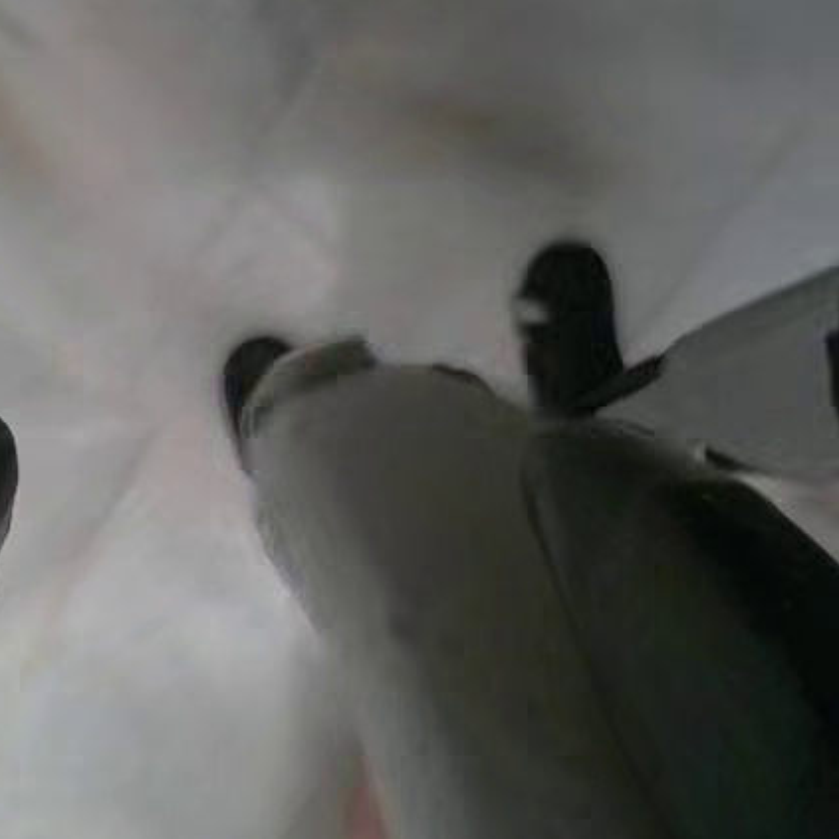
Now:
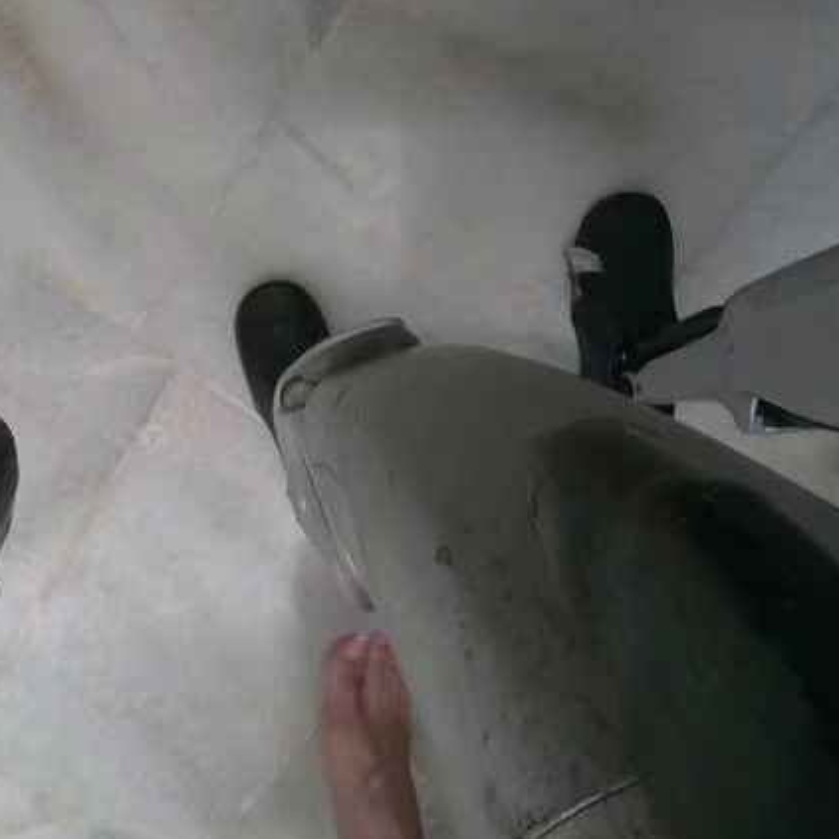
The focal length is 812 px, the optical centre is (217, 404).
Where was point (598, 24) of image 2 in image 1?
[558, 83]
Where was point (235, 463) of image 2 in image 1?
[219, 526]
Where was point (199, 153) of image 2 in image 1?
[173, 214]
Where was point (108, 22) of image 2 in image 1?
[76, 85]
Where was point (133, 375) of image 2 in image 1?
[112, 441]
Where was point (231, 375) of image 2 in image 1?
[212, 437]
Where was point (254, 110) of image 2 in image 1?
[228, 170]
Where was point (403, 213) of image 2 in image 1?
[379, 269]
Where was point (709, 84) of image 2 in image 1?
[664, 138]
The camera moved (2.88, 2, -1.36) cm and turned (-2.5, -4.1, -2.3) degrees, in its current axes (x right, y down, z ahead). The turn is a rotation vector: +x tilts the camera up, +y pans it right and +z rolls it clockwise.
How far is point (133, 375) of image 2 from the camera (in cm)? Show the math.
Same point in image 1: (112, 441)
Lens distortion: small
Corrected for the turn = (112, 441) rotated by (2.5, 4.1, 2.3) degrees = (170, 402)
Disparity in x = 170 − 133 = 37 px
Pixels from centre = 170 − 217 = -47 px
Depth = (focal length × move right − pixels from centre × move ahead) ÷ disparity = (812 × 2.88 − (-47) × (-1.36)) ÷ 37 = (2338.56 − 63.92) ÷ 37 = 2274.64 ÷ 37 = 61.5 cm
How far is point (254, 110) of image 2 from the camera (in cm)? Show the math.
Same point in image 1: (228, 170)
Lens distortion: small
Corrected for the turn = (228, 170) rotated by (2.5, 4.1, 2.3) degrees = (297, 132)
Disparity in x = 297 − 254 = 43 px
Pixels from centre = 297 − 217 = 80 px
Depth = (focal length × move right − pixels from centre × move ahead) ÷ disparity = (812 × 2.88 − 80 × (-1.36)) ÷ 43 = (2338.56 − (-108.8)) ÷ 43 = 2447.36 ÷ 43 = 56.9 cm
